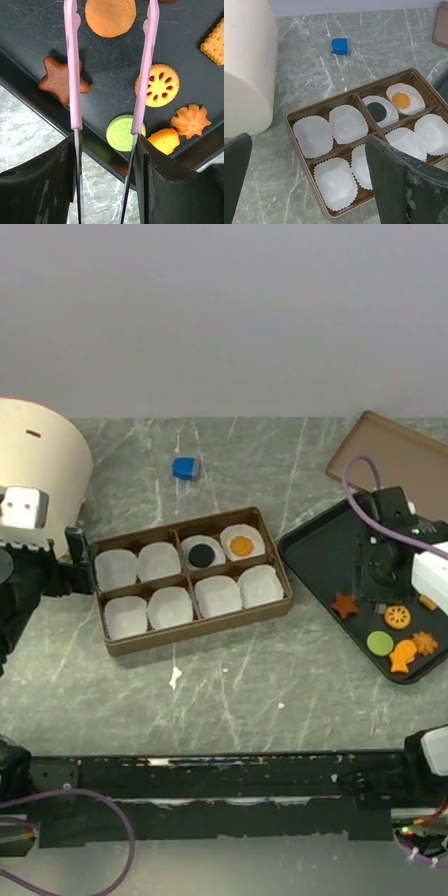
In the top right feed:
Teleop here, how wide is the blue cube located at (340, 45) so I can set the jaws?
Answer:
45 mm.
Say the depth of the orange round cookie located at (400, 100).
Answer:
462 mm.
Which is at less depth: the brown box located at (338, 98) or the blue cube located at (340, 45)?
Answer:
The brown box.
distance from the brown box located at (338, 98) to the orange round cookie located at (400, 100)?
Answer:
157 mm.
